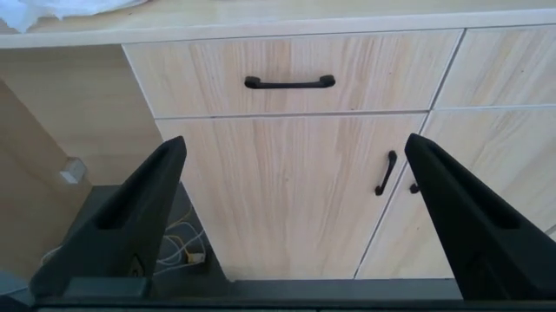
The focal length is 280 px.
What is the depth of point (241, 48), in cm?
38.5
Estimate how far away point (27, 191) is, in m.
1.09
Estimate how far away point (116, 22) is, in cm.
37.3
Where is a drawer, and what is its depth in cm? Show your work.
Location: (217, 78)
Opposite edges: (140, 82), (443, 69)
Apparent span = √((443 - 140)² + (82 - 69)²) = 303 px
Physical span ≈ 45.9 cm
Depth = focal length × physical span / apparent span = 280 × 45.9 / 303 = 42.4 cm
